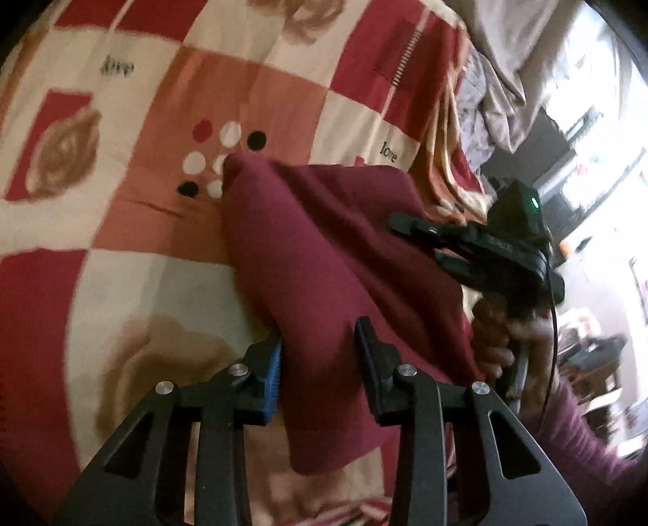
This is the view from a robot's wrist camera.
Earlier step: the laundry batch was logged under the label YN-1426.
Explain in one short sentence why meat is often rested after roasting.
Resting lets the meat hold on to more of its juices when it is cut.
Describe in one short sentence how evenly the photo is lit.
The lighting is uneven, with a very bright area at the right and dimmer light over the bed.
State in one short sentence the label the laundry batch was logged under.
The laundry batch was logged under YN-1426.
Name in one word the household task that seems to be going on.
Folding
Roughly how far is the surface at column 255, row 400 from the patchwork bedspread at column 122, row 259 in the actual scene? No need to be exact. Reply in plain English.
I'd say 0.18 metres.
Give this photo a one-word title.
Laundry
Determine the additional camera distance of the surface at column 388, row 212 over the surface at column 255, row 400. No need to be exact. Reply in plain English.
0.14 metres, approximately.
